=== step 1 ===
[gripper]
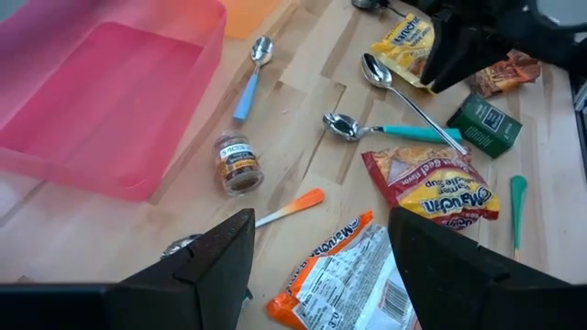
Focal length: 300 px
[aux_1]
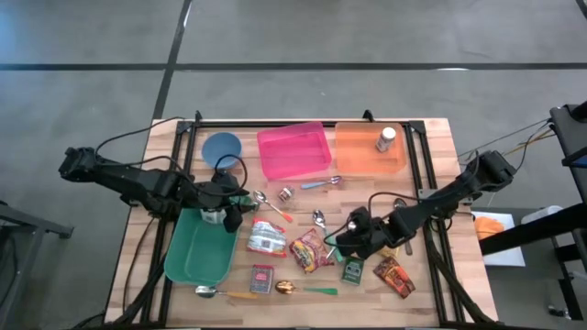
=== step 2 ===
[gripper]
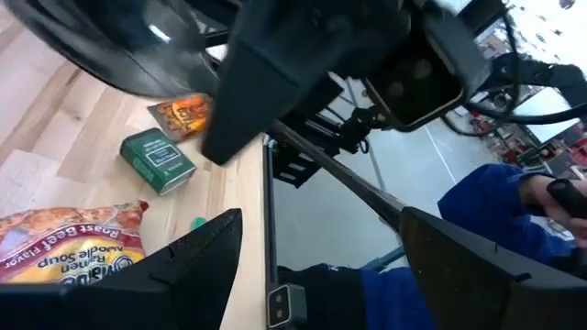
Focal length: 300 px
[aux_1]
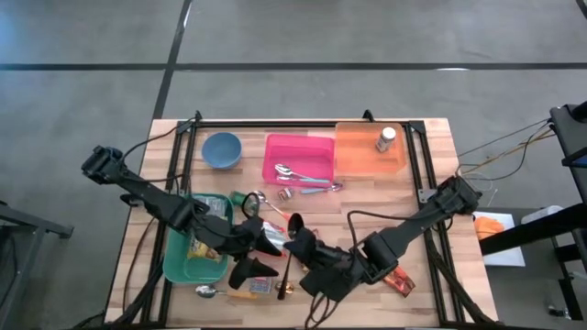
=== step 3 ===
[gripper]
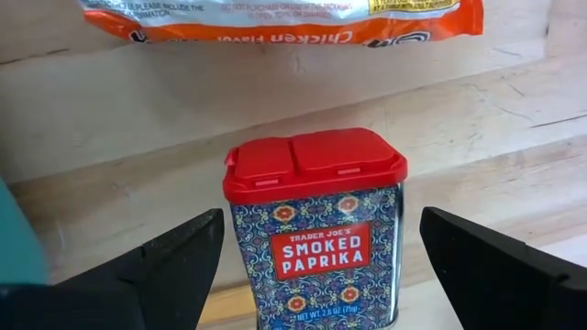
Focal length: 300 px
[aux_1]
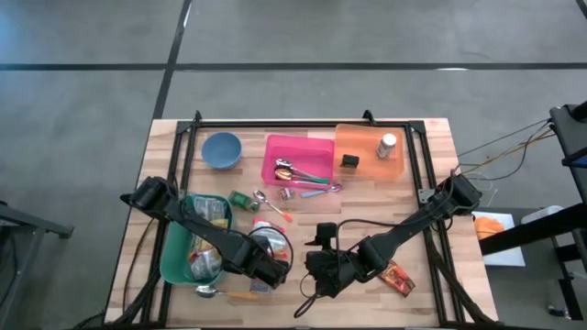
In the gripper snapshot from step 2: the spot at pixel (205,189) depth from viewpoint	44 cm
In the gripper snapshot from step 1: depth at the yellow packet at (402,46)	44 cm
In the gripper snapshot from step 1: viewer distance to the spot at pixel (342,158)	36 cm
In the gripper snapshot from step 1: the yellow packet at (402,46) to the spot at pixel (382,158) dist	20 cm
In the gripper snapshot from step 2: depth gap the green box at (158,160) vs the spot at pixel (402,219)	28 cm
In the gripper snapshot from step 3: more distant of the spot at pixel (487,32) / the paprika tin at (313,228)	the spot at pixel (487,32)
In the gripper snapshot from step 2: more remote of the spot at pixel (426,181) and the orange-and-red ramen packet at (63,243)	the spot at pixel (426,181)
